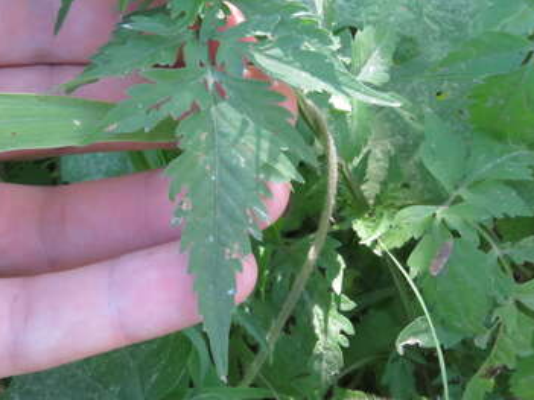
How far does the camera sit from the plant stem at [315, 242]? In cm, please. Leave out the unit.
27.8

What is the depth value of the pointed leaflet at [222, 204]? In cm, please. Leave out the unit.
22.1

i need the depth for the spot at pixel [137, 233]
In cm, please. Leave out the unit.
26.9

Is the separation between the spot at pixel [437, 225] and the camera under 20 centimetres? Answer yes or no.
No.

